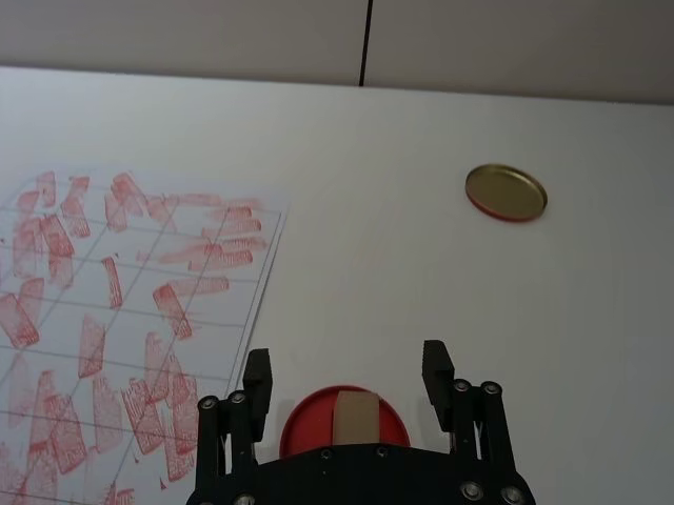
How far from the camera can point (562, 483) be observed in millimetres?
202

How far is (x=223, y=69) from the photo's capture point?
1.401ft

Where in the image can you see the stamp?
(354, 412)

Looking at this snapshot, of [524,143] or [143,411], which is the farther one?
[524,143]

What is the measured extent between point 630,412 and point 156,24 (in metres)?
0.482

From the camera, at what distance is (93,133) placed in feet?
1.152

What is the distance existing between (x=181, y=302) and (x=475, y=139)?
29.4 cm

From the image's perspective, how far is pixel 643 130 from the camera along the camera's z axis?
41.7 cm

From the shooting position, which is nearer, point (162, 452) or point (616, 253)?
point (162, 452)

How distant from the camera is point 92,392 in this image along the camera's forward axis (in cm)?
21.4

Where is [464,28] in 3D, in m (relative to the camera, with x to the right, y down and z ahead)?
(0.125, -0.216, 0.396)

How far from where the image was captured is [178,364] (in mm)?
227

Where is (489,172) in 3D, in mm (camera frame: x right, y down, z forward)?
(129, -68, 347)

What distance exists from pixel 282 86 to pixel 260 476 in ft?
1.263

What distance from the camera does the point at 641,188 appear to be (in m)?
0.355

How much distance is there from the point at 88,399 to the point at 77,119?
26.3cm

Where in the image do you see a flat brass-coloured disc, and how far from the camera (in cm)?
[507, 193], 33.2 cm

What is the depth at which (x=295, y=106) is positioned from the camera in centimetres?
39.8

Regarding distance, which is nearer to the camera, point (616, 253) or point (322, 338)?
point (322, 338)
